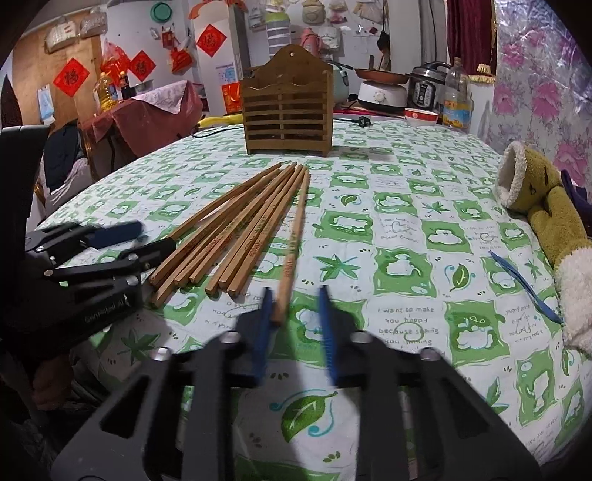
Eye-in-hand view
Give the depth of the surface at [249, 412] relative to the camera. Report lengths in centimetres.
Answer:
Around 7.4 centimetres.
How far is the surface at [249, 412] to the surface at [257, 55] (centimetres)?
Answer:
Around 298.4 centimetres.
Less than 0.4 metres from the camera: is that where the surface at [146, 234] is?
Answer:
Yep
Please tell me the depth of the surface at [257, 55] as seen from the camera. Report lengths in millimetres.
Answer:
Maybe 2026 millimetres.
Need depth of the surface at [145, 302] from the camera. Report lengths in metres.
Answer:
Close to 0.124 metres.
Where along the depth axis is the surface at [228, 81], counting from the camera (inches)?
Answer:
The camera is 81.3 inches from the surface at [228, 81].
